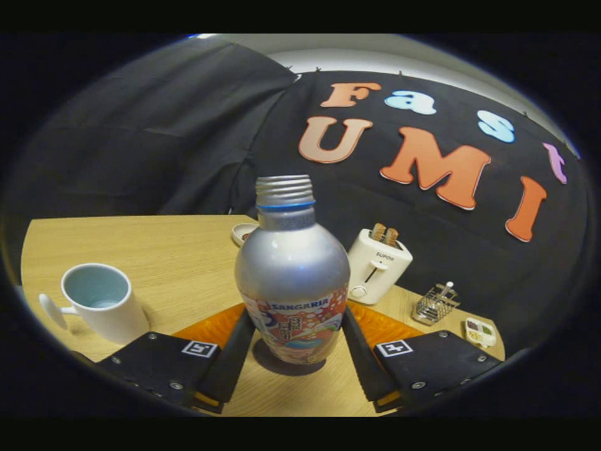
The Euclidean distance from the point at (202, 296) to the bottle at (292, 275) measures 10.3 inches.
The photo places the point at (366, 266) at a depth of 16.7 inches.
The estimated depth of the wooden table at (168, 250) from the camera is 14.3 inches.
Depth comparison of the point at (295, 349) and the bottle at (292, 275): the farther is the point at (295, 349).
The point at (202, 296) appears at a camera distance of 11.0 inches.
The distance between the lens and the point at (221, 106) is 26.4 inches.
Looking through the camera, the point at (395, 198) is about 27.4 inches away.
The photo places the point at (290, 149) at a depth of 35.8 inches.
